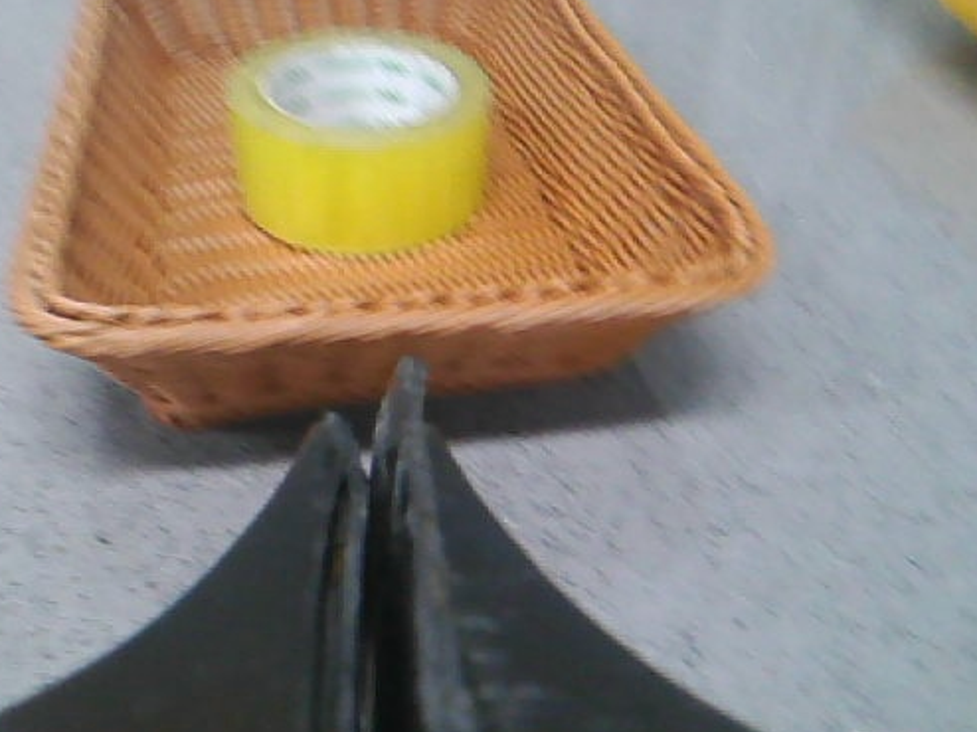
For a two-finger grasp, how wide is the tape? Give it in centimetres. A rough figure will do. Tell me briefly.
roughly 10 centimetres
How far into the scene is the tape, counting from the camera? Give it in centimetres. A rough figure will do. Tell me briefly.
Looks like 37 centimetres.
